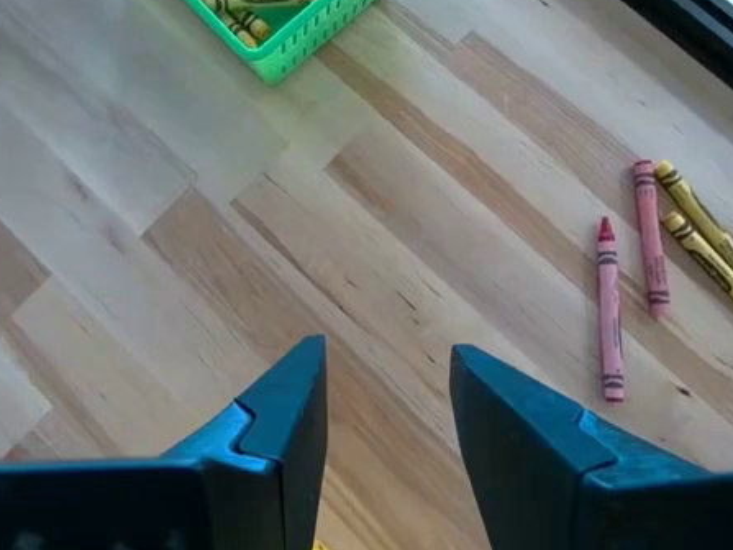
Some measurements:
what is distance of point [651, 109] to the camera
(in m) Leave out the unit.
0.287
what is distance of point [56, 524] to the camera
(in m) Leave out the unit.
0.036
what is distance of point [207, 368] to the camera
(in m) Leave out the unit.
0.263
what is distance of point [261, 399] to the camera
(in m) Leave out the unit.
0.077
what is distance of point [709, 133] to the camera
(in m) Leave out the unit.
0.286
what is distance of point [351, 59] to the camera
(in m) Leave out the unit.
0.288
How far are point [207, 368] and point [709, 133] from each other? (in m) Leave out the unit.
0.289
